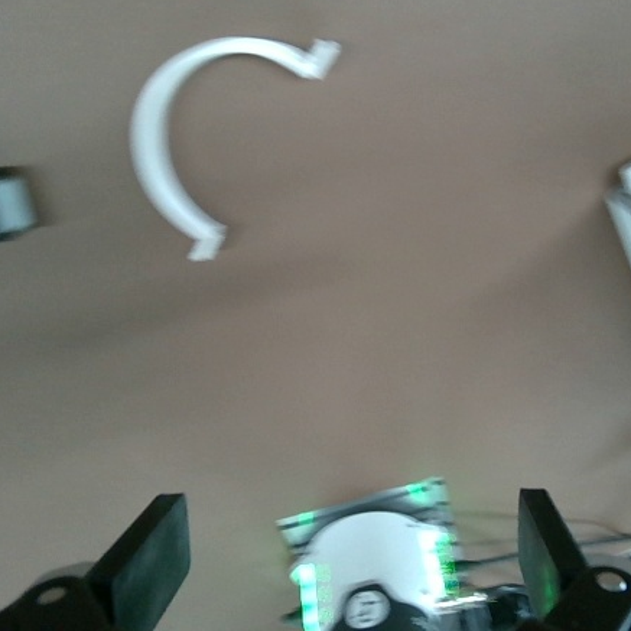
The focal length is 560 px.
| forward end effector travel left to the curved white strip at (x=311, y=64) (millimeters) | 262 |
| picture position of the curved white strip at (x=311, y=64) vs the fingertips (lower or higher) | higher |
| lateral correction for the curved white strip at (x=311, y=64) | left |
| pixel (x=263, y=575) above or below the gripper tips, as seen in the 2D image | below |
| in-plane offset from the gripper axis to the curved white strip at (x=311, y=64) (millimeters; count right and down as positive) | [-49, -205] |
